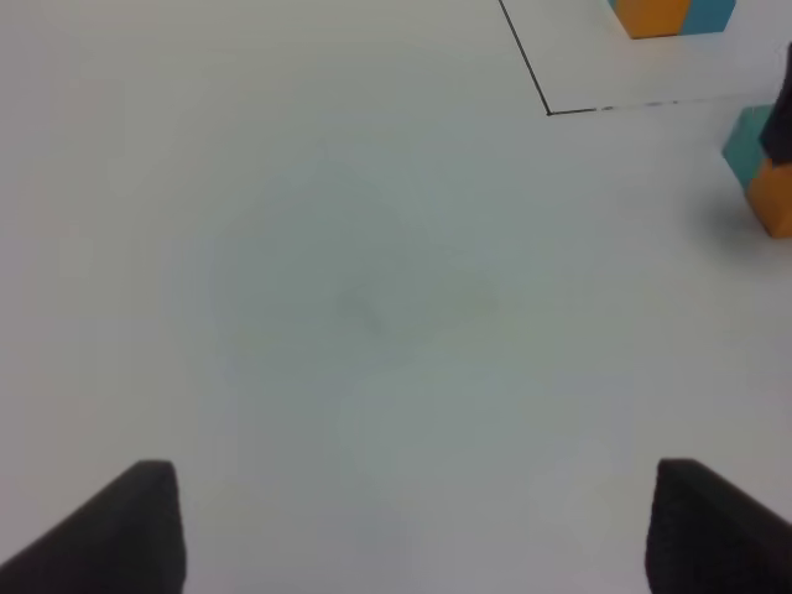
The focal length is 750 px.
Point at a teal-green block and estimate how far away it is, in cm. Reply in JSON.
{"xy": [744, 154], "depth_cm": 48.8}
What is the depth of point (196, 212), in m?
0.48
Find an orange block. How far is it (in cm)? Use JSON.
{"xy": [647, 25], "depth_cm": 58.0}
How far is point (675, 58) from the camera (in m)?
0.57
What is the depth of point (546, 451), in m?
0.38
